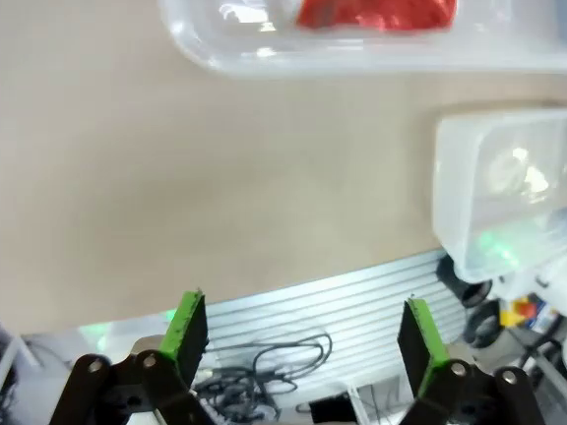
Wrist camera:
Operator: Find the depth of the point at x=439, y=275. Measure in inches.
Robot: It's roughly 27.5in from the lens.
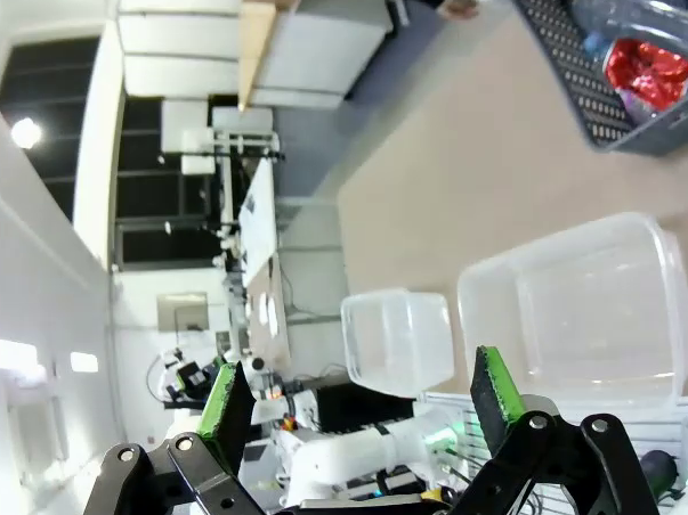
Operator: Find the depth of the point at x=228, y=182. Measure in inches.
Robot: It's roughly 183.4in from the lens.
